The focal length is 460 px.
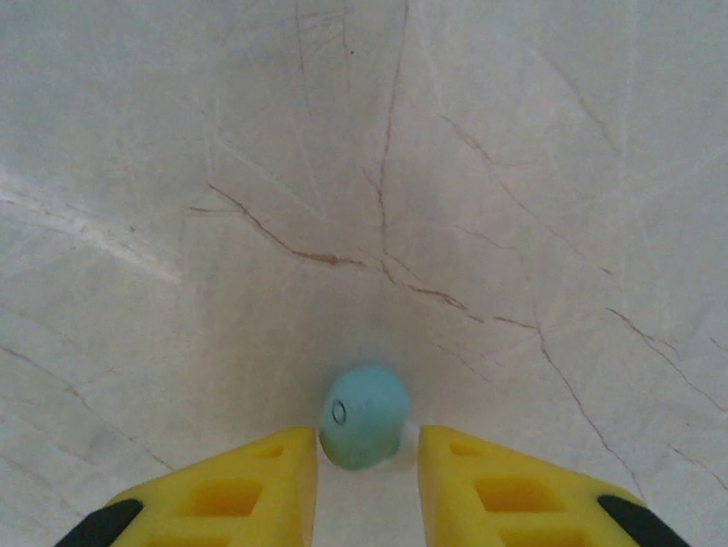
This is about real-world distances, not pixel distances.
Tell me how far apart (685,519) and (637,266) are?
89mm

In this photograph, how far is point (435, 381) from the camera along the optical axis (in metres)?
0.10

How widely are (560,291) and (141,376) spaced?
0.275 feet

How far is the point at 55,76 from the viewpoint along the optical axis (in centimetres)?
6.5

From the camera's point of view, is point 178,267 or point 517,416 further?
point 517,416

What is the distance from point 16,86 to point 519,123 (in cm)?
7.6

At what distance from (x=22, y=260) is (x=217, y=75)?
46 millimetres

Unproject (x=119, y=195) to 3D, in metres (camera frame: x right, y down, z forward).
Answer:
(-0.039, -0.013, 0.073)

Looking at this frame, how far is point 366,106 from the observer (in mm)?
72

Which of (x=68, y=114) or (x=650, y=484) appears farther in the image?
(x=650, y=484)

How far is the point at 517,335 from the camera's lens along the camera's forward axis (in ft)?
0.31

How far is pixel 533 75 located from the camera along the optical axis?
73 millimetres

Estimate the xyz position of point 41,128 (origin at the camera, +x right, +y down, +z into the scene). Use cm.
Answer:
(-4.8, -2.2, 6.8)

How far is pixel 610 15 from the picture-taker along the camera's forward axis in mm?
70

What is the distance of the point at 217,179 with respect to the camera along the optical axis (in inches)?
2.91

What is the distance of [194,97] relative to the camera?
0.07m

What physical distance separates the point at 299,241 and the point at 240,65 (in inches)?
1.15

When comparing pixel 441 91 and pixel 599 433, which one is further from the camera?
pixel 599 433

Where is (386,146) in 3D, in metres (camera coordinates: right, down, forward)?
(0.004, -0.021, 0.075)

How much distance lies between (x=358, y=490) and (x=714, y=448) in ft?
0.30

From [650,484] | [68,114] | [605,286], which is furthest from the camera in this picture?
[650,484]

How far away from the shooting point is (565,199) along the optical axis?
3.25 inches

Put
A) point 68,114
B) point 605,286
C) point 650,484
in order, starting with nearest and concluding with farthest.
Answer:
point 68,114, point 605,286, point 650,484
